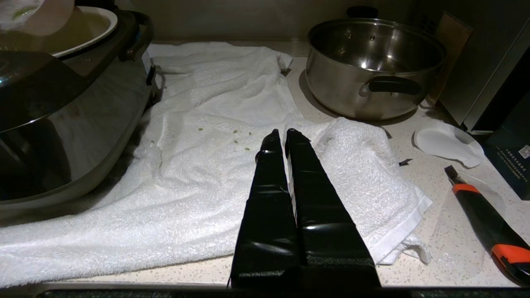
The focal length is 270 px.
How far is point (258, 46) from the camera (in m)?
0.685
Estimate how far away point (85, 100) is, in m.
0.289
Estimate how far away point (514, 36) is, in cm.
35.9
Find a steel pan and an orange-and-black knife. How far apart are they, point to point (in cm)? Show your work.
Steel pan: pixel (372, 62), depth ≈ 58.6 cm
Orange-and-black knife: pixel (488, 219), depth ≈ 33.8 cm
Offset across the image ≈ 28.9 cm
Depth offset = 58.6 - 33.8 = 24.8 cm
Distance = √(offset across the image² + depth offset²) = √(28.9² + 24.8²) = 38.1 cm
